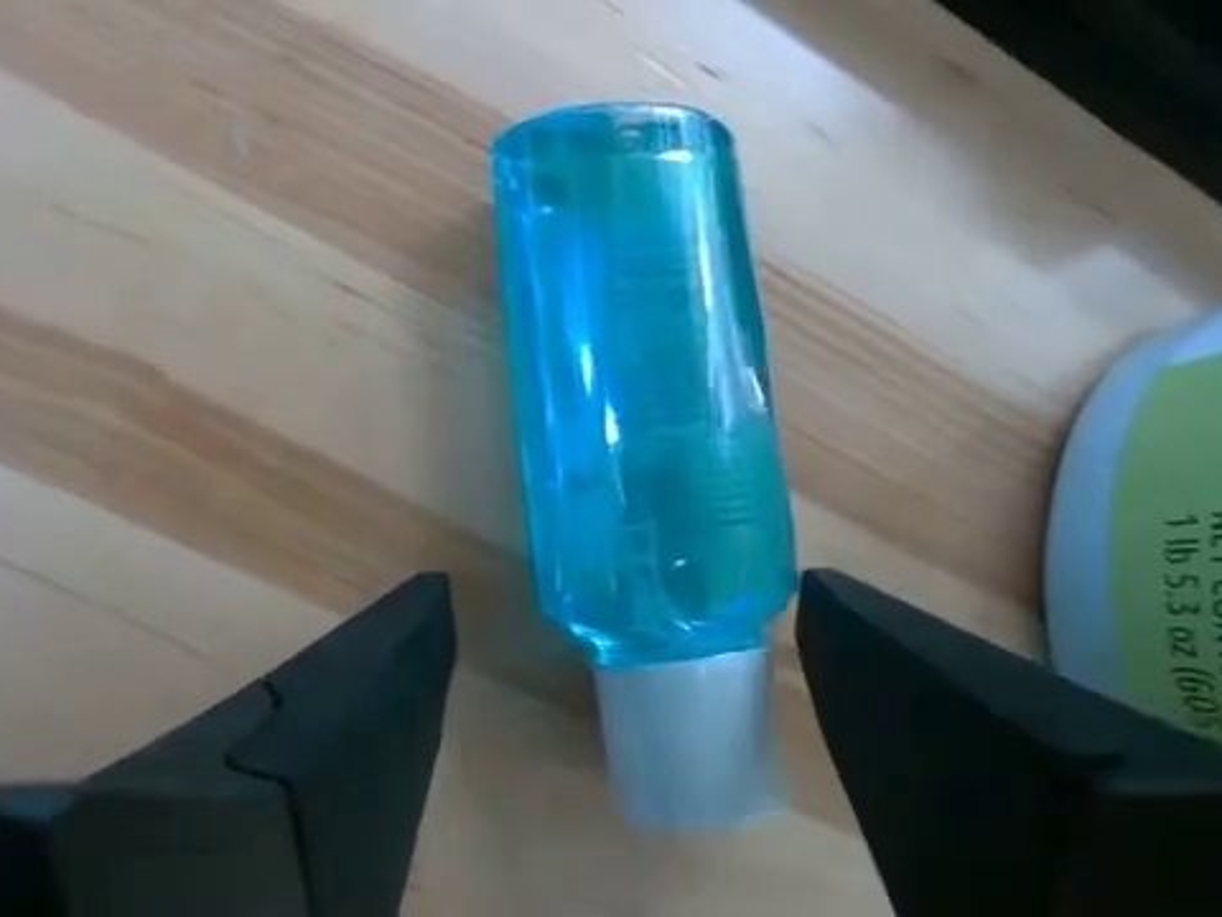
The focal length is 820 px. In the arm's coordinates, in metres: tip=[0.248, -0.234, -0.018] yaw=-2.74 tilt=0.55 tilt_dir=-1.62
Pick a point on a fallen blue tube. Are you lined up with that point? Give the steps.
Fallen blue tube: pixel (647, 419)
Spot straight below the gripper: (639, 597)
Offset right in the image ≈ -0.008 m
Offset up in the image ≈ 0.019 m
Image right, in the arm's axes = (cos(yaw), sin(yaw)) = (cos(-2.74), sin(-2.74)) = (-0.920, -0.391)
Image up, in the arm's axes = (-sin(yaw), cos(yaw)) = (0.391, -0.920)
Move = offset right × image right + offset up × image up = -0.008 × (-0.920, -0.391) + 0.019 × (0.391, -0.920) = (0.015, -0.014) m
New position = tip + move = (0.248, -0.234) + (0.015, -0.014) = (0.263, -0.248) m
Length of the move = √(0.015² + (-0.014)²) = 0.021 m
Lined up (within 0.02 m)? 0.021 ≥ 0.02, so no
